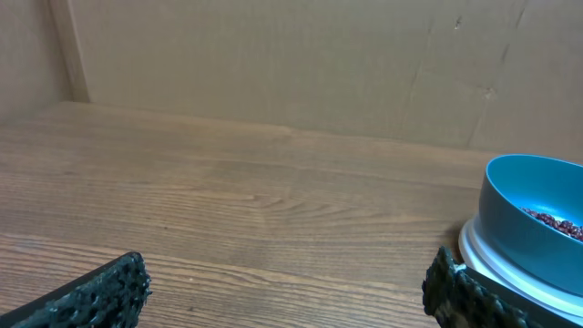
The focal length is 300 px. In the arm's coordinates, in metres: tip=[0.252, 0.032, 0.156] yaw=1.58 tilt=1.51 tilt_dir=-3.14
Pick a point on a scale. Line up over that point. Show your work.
Scale: pixel (485, 260)
Going straight down, the gripper lands: below the image
Gap right in the image ≈ 0.209 m
Gap up in the image ≈ 0.145 m
Image right, in the arm's axes = (cos(yaw), sin(yaw)) = (cos(1.58), sin(1.58)) = (-0.009, 1.000)
Image up, in the arm's axes = (-sin(yaw), cos(yaw)) = (-1.000, -0.009)
Move = gap right * image right + gap up * image up = 0.209 * (-0.009, 1.000) + 0.145 * (-1.000, -0.009) = (-0.147, 0.208) m
Target = tip + move = (0.252, 0.032) + (-0.147, 0.208) = (0.105, 0.240) m
Length of the move = sqrt((-0.147)^2 + 0.208^2) = 0.255 m
Lined up to begin with (within 0.02 m)? 0.255 >= 0.02, so no
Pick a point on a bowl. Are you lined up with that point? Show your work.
Bowl: pixel (531, 181)
Going straight down, the gripper lands: below the image
Gap right in the image ≈ 0.298 m
Gap up in the image ≈ 0.232 m
Image right, in the arm's axes = (cos(yaw), sin(yaw)) = (cos(1.58), sin(1.58)) = (-0.009, 1.000)
Image up, in the arm's axes = (-sin(yaw), cos(yaw)) = (-1.000, -0.009)
Move = gap right * image right + gap up * image up = 0.298 * (-0.009, 1.000) + 0.232 * (-1.000, -0.009) = (-0.235, 0.296) m
Target = tip + move = (0.252, 0.032) + (-0.235, 0.296) = (0.017, 0.328) m
Length of the move = sqrt((-0.235)^2 + 0.296^2) = 0.378 m
Lined up (within 0.02 m)? 0.378 >= 0.02, so no
